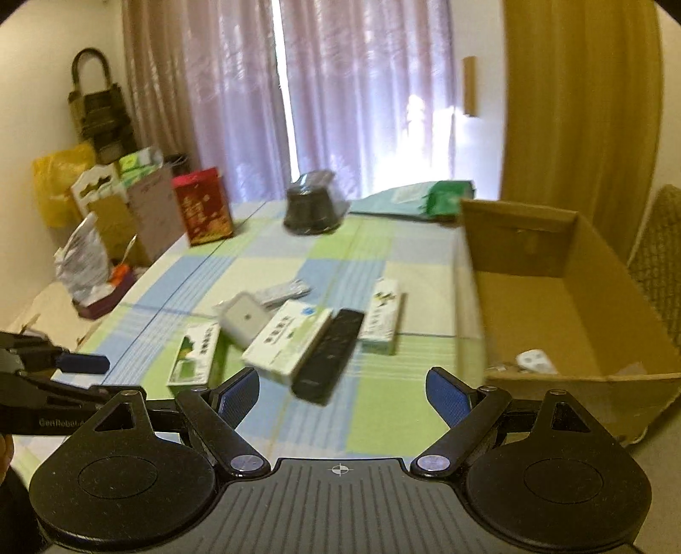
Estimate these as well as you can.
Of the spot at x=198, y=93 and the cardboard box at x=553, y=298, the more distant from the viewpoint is the spot at x=198, y=93.
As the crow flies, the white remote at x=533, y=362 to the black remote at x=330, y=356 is 9.6 in.
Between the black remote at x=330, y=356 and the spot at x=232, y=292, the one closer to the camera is the black remote at x=330, y=356.
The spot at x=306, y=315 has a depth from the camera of 16.4 in.
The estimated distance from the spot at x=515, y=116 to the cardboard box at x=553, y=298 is 17.3 in.
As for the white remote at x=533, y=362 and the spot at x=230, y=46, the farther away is the spot at x=230, y=46.
